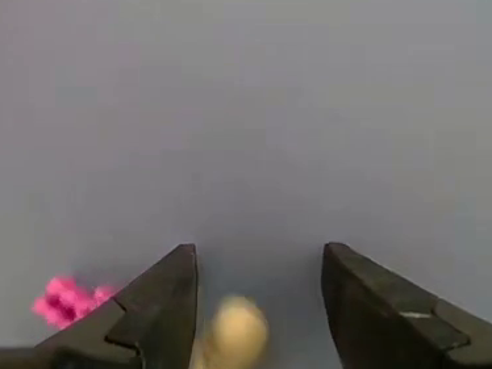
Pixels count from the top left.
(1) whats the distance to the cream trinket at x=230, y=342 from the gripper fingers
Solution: 2.0 centimetres.
